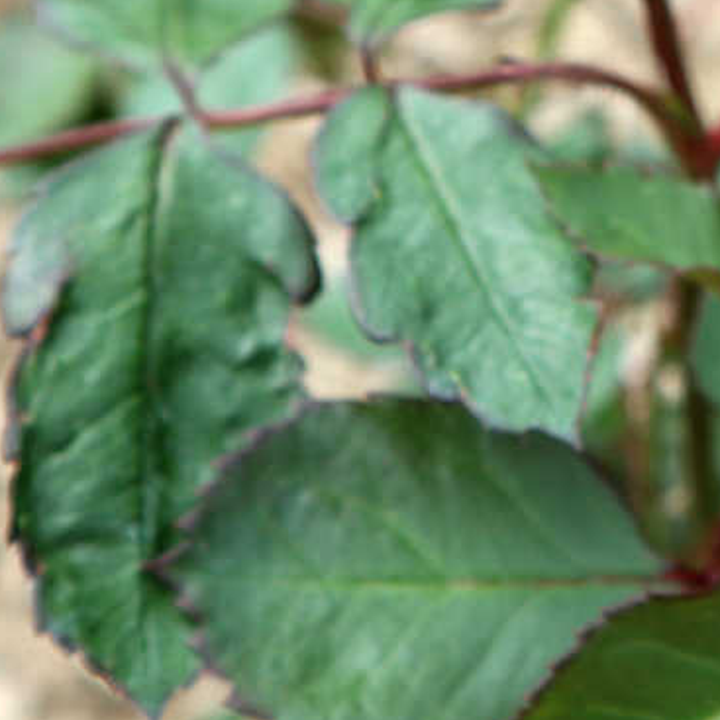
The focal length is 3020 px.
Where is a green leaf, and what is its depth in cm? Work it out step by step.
Position in the image: (144, 377)
Edges: (97, 666), (179, 124)
Span in the image = sqrt((179 - 97)**2 + (666 - 124)**2) = 548 px
Physical span ~ 6.5 cm
Distance = focal length * physical span / span in the image = 3020 * 6.5 / 548 = 35.8 cm
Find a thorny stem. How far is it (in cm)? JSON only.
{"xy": [310, 108], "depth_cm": 38.3}
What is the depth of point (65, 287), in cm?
35.9
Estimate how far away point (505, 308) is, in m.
0.349
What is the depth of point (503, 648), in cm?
36.6
